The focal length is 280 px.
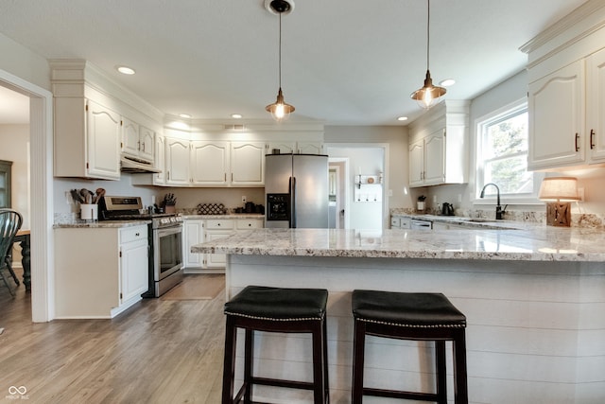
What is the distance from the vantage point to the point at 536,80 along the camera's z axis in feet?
7.09

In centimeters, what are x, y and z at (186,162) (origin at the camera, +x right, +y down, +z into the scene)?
(-184, -63, 438)

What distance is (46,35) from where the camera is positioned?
7.04ft

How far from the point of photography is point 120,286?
2.65 metres

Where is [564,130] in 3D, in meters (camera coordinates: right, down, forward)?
(1.85, -0.51, 1.95)

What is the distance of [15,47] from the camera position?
2.25 metres

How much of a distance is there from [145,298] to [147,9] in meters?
2.85

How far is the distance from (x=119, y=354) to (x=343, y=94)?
3.29m

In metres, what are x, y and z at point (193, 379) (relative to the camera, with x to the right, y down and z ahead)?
(-0.68, 1.11, 1.72)

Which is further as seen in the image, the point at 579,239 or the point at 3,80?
the point at 3,80

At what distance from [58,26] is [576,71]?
367cm

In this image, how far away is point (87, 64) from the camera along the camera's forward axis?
257 centimetres

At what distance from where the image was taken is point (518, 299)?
4.30 feet

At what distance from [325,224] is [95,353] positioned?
9.26 feet

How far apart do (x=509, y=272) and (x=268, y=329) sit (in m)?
1.15

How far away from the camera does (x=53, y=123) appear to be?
101 inches

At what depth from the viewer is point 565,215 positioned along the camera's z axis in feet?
6.99

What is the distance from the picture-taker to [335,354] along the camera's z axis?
143 cm

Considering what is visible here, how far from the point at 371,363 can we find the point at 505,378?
64 cm

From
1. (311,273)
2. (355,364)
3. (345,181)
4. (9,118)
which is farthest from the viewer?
(345,181)

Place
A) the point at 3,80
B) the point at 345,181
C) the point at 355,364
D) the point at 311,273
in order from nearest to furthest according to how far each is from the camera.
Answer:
the point at 355,364
the point at 311,273
the point at 3,80
the point at 345,181

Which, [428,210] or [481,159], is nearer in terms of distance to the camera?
[481,159]

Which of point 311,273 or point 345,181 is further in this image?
point 345,181
